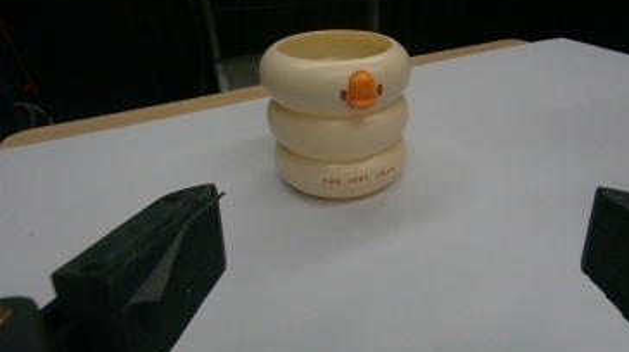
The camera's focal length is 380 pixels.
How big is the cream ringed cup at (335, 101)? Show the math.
Physical span: about 12.7 cm
Edge pixels: (335, 30), (335, 197)
Span in the image = 197 - 30 = 167 px
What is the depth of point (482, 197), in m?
0.272
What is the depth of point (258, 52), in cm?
169.3
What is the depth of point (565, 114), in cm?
39.1
